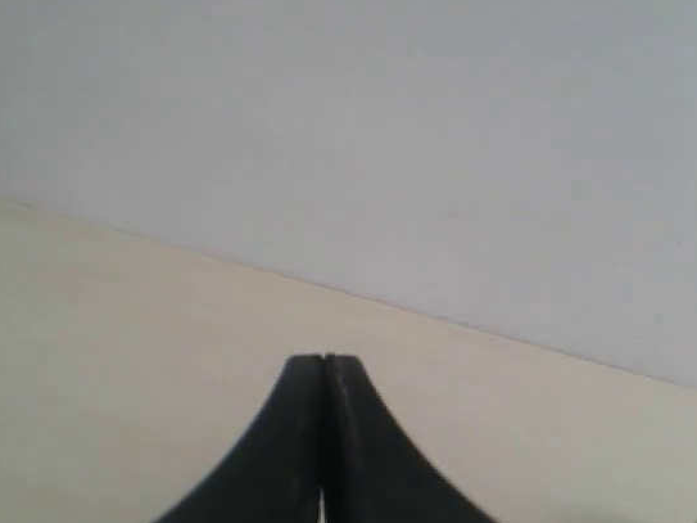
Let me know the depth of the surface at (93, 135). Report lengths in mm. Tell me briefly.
Relative to the camera, the surface at (93, 135) sits at a depth of 604 mm.
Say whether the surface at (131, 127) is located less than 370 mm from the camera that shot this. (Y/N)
N
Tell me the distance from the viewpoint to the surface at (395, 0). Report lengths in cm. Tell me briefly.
The range from the camera to the surface at (395, 0) is 52.0 cm.
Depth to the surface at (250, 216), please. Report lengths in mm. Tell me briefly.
The range from the camera to the surface at (250, 216) is 644 mm.
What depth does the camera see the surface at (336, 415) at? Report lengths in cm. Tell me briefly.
Seen from the camera, the surface at (336, 415) lies at a depth of 9.4 cm.
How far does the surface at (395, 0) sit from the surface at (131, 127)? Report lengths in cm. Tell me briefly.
Measured point to point, the surface at (131, 127) and the surface at (395, 0) are 27.5 cm apart.
